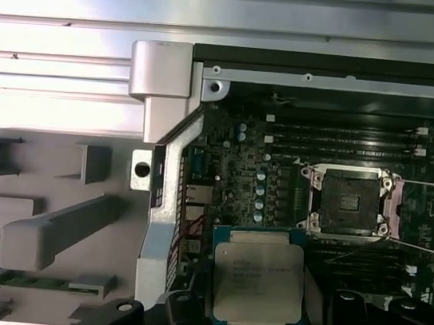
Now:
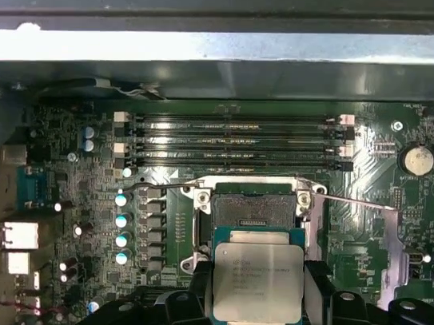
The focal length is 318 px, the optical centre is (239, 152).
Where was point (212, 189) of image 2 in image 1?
[324, 173]
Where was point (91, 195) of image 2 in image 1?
[236, 172]
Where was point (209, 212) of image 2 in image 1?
[320, 188]
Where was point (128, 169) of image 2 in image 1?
[268, 155]
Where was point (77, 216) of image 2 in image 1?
[224, 186]
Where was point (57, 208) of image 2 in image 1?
[217, 179]
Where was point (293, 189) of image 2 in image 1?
[379, 176]
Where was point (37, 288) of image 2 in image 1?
[199, 233]
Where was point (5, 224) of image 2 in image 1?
[189, 186]
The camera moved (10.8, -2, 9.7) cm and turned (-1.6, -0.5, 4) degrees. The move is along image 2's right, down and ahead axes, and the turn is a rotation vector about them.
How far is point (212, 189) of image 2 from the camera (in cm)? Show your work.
Match in image 1: (324, 173)
Lens distortion: small
Without the rotation = (324, 173) rotated by (1.6, 0.5, -4) degrees = (328, 158)
Disparity in x = 328 - 212 = 116 px
Pixels from centre = 328 - 239 = 89 px
Depth = (focal length * move right - pixels from centre * move ahead) / disparity = (318 * 10.8 - 89 * 9.7) / 116 = (3434.4 - 863.3) / 116 = 2571.1 / 116 = 22.2 cm
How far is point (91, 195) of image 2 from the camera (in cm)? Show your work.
Match in image 1: (236, 172)
Lens distortion: small
Without the rotation = (236, 172) rotated by (1.6, 0.5, -4) degrees = (240, 163)
Disparity in x = 240 - 91 = 149 px
Pixels from centre = 240 - 239 = 1 px
Depth = (focal length * move right - pixels from centre * move ahead) / disparity = (318 * 10.8 - 1 * 9.7) / 149 = (3434.4 - 9.7) / 149 = 3424.7 / 149 = 23.0 cm
